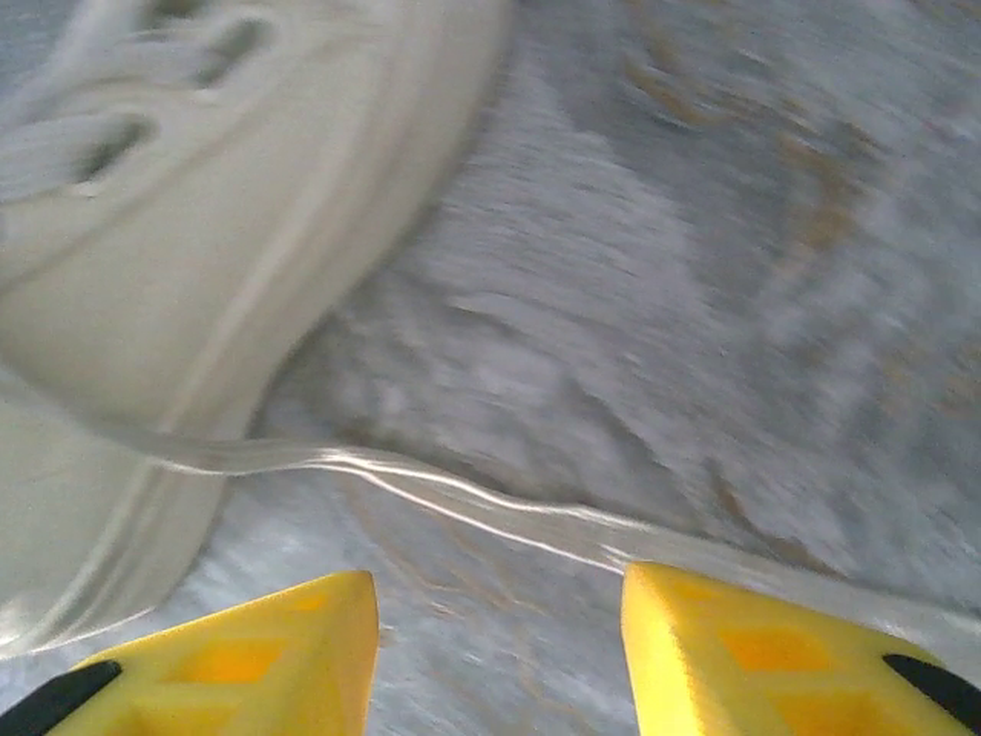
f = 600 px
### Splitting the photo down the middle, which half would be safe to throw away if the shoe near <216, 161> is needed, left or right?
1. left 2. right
2.

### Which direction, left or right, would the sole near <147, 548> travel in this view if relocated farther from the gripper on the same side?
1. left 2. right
1.

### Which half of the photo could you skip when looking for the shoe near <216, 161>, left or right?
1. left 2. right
2.

